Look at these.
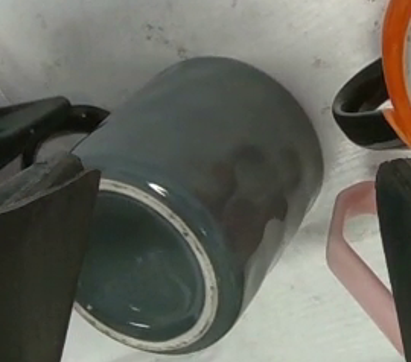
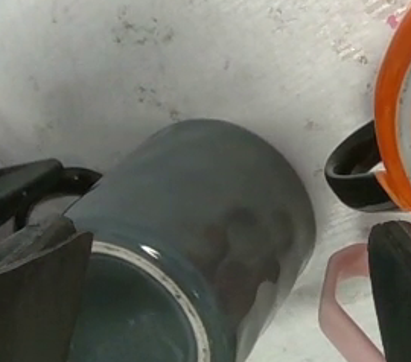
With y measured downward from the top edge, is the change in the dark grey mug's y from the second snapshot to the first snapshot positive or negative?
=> Negative
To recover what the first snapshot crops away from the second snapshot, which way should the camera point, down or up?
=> Up
